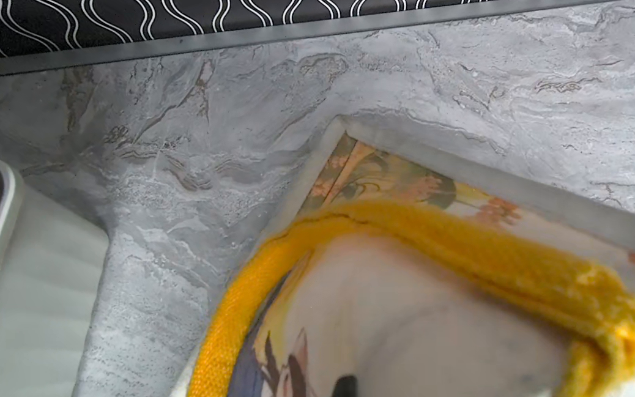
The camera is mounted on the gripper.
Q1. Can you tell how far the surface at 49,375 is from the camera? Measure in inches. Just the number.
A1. 12.9

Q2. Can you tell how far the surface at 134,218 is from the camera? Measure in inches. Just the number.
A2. 16.1

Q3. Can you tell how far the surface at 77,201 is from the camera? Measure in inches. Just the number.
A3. 16.5

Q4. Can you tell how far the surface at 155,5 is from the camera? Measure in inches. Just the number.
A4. 17.9

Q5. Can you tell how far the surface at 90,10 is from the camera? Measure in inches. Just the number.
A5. 17.9

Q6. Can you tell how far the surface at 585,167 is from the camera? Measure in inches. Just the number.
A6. 14.8

